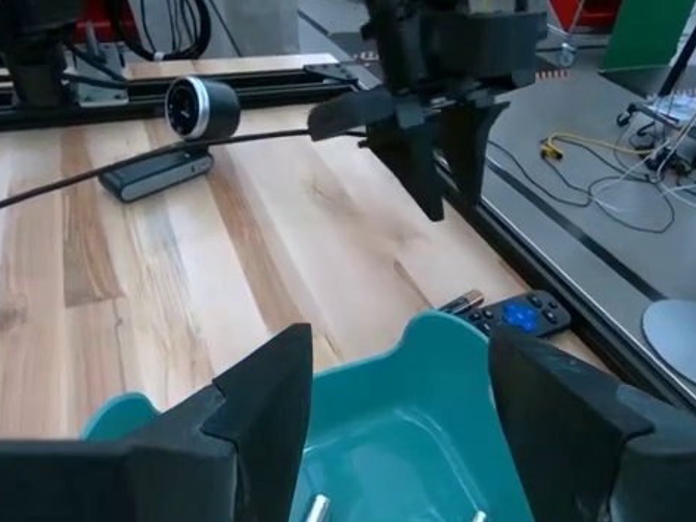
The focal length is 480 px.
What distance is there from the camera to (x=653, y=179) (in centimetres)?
255.7

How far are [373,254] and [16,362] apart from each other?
27.5 centimetres

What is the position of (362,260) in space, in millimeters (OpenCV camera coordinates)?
(13, -1, 418)

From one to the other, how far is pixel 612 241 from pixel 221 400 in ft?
7.739

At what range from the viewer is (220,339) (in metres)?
0.339

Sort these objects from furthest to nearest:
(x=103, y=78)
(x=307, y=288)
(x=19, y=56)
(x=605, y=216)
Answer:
(x=605, y=216) → (x=103, y=78) → (x=19, y=56) → (x=307, y=288)

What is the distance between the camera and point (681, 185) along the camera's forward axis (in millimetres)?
2545

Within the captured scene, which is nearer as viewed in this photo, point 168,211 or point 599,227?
point 168,211

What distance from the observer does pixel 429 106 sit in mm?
328

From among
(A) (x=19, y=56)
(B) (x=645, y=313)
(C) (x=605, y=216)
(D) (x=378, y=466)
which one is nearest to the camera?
(D) (x=378, y=466)

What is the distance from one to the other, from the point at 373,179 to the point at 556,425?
45.9 centimetres

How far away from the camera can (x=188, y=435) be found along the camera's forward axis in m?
0.060

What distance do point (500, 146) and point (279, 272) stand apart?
2.531 metres

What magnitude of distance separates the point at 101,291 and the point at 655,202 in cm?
269.3

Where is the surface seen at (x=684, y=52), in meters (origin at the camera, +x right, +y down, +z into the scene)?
(2.058, -1.275, 2.853)

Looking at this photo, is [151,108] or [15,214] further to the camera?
[151,108]

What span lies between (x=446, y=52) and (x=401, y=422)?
0.236 meters

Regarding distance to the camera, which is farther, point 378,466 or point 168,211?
point 168,211

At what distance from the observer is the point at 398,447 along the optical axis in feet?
0.942

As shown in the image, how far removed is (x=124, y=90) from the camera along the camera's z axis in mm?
568

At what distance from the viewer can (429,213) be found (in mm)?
346

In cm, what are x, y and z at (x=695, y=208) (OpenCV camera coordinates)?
(177.4, -26.7, 238.4)

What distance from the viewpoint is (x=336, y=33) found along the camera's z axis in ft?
11.889
